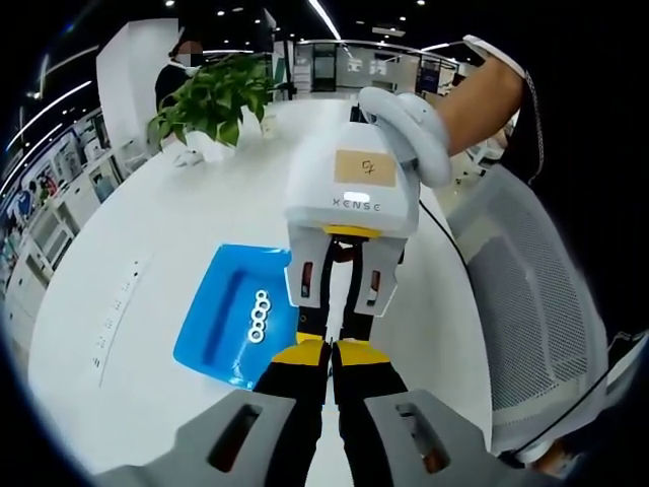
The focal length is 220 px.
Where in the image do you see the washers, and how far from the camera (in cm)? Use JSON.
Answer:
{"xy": [259, 317], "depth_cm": 25.2}

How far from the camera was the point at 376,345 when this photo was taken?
23.1 centimetres

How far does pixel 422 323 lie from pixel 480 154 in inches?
80.03

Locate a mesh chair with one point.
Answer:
[528, 304]

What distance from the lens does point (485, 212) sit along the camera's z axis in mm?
319

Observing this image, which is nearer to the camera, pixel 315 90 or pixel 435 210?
pixel 435 210

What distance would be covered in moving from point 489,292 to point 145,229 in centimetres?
72.4

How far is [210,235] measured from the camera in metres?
0.356

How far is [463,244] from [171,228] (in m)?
0.608

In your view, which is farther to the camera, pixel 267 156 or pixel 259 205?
pixel 267 156

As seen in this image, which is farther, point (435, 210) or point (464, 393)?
point (435, 210)

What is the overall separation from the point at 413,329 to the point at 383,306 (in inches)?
5.05

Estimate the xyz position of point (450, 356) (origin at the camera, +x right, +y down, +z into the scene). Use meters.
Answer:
(0.156, 0.141, 0.212)

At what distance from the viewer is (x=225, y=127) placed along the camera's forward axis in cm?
46.7

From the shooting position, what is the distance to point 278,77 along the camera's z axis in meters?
1.284

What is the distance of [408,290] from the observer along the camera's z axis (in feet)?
0.926

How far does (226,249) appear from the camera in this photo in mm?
266

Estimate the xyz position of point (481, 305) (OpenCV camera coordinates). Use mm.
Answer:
(266, 105, 290)

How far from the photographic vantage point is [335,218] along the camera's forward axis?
0.284 feet
